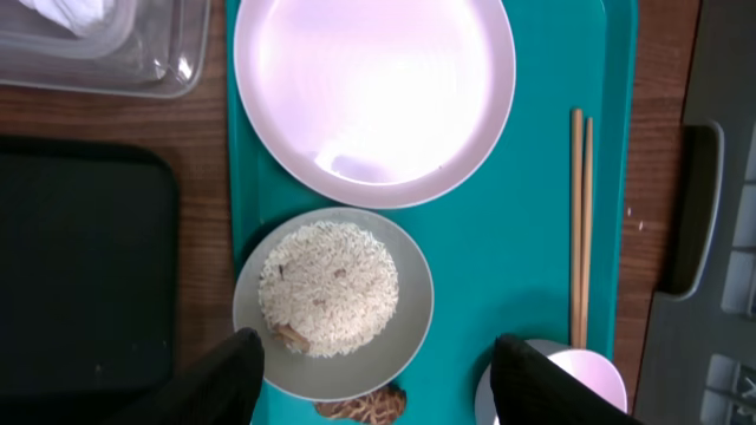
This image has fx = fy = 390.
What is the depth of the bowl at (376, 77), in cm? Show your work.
Physical span: about 17.9 cm
Opposite edges: (243, 104), (510, 104)
Apparent span = 510 - 243 = 267 px
Distance = focal length * physical span / apparent span = 390 * 17.9 / 267 = 26.1 cm
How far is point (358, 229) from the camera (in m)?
0.265
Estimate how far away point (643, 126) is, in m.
0.334
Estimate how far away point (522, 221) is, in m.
0.311
